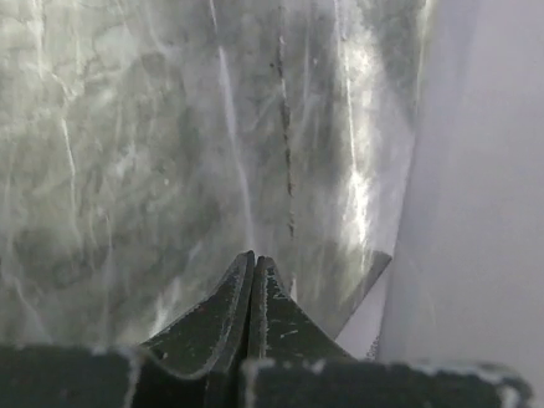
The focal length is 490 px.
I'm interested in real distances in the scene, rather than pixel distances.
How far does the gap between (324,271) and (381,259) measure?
107 millimetres

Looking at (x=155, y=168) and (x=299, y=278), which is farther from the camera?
(x=299, y=278)

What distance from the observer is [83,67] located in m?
0.118

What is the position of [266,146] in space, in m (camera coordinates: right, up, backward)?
(-0.002, 0.023, -0.197)

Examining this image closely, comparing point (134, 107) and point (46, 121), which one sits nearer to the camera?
point (46, 121)

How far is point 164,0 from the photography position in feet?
0.452

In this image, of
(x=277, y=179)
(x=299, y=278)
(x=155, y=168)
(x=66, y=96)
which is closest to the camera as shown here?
(x=66, y=96)

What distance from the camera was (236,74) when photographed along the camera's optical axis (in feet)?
0.566

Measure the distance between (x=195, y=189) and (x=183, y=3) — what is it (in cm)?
5.7

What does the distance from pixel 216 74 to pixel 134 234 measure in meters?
0.061

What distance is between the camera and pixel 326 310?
10.86 inches

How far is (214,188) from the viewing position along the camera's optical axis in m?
0.170

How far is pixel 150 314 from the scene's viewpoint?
5.91 inches

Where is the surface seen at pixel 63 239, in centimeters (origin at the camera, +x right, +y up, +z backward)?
(-5.1, -0.9, -11.9)

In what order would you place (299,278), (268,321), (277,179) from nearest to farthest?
(268,321) → (277,179) → (299,278)

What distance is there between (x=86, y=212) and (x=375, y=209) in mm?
236

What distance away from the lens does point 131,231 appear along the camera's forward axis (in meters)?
0.139

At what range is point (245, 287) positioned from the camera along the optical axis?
113mm

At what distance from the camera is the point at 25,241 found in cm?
11.1

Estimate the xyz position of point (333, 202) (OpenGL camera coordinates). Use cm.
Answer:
(3.3, 0.1, -26.4)

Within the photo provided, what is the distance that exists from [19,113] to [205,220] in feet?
0.244

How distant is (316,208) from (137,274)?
0.398 feet

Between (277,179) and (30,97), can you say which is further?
(277,179)
